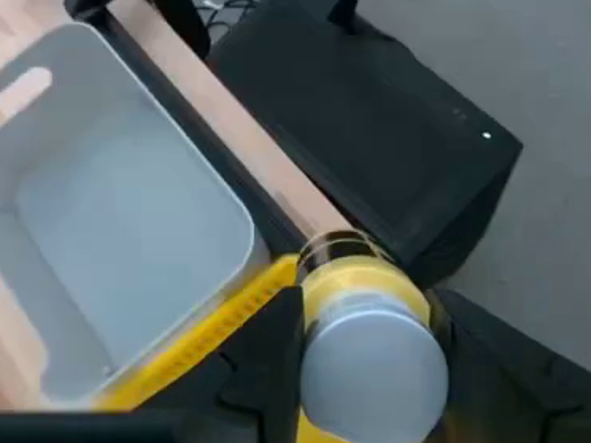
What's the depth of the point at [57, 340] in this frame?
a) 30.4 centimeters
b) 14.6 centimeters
a
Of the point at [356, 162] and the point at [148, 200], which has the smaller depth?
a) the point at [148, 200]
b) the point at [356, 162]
a
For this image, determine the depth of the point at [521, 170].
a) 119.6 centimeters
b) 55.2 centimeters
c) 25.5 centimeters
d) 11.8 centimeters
a
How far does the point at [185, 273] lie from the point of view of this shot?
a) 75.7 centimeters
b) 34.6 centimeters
b
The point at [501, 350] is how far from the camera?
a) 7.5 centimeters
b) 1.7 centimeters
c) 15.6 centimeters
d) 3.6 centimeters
a
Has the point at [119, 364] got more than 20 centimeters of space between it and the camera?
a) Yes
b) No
a
